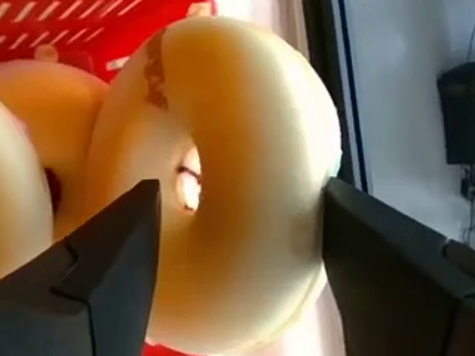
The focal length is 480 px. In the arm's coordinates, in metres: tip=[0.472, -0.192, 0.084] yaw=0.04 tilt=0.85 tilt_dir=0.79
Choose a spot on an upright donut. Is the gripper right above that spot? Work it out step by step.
Upright donut: pixel (229, 180)
Going straight down, the gripper lands at: (252, 203)
Gap right in the picture ≈ -0.010 m
Gap up in the picture ≈ 0.005 m
Picture right, in the arm's axes = (cos(yaw), sin(yaw)) = (cos(0.04), sin(0.04)) = (0.999, 0.040)
Picture up, in the arm's axes = (-sin(yaw), cos(yaw)) = (-0.040, 0.999)
Move = gap right * picture right + gap up * picture up = -0.010 * (0.999, 0.040) + 0.005 * (-0.040, 0.999) = (-0.010, 0.005) m
Goal = tip + move = (0.472, -0.192) + (-0.010, 0.005) = (0.462, -0.187) m
Distance to move = sqrt((-0.010)^2 + 0.005^2) = 0.011 m
Lined up (within 0.02 m)? 0.011 < 0.02, so yes
